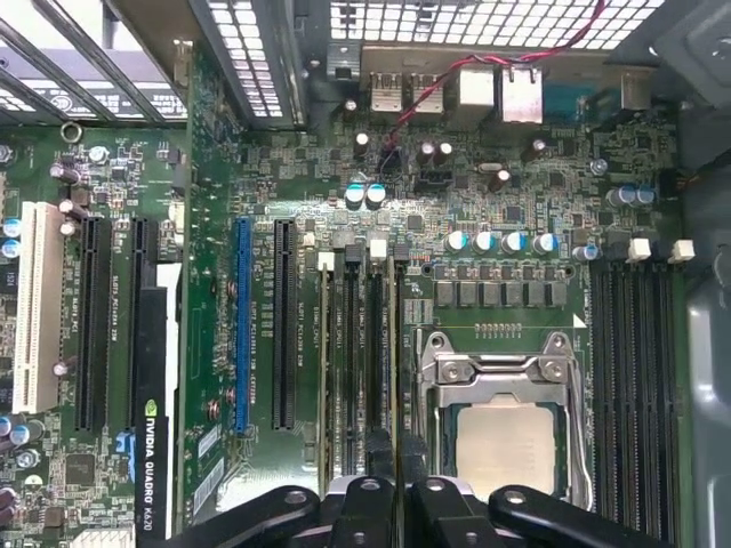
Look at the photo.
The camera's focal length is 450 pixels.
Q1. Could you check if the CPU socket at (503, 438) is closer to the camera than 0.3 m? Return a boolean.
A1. true

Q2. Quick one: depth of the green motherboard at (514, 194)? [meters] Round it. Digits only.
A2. 0.21

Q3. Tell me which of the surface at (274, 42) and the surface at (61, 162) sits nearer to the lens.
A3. surface at (274, 42)

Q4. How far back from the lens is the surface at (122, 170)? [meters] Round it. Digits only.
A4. 0.20

